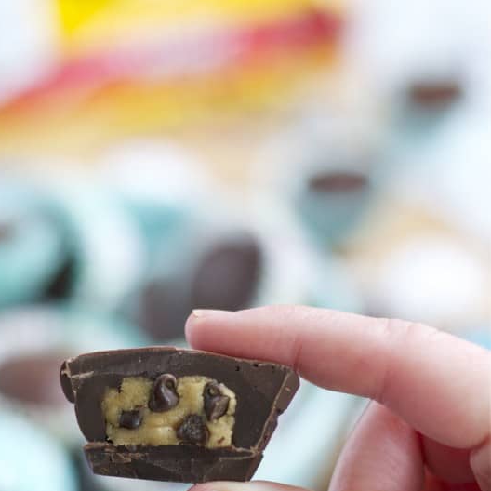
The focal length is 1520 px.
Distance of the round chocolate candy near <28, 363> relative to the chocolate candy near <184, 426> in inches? 3.8
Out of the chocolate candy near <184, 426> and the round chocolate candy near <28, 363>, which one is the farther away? round chocolate candy
